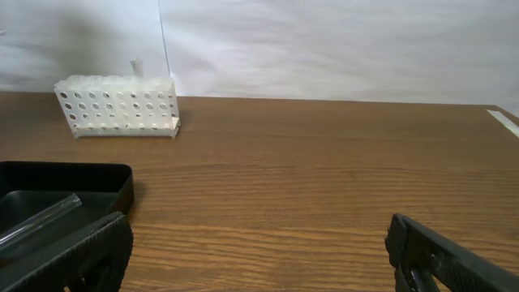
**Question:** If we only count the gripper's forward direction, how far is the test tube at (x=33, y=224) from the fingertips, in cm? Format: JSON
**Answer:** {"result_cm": 11.1}

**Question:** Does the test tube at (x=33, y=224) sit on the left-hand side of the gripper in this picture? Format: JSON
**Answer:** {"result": true}

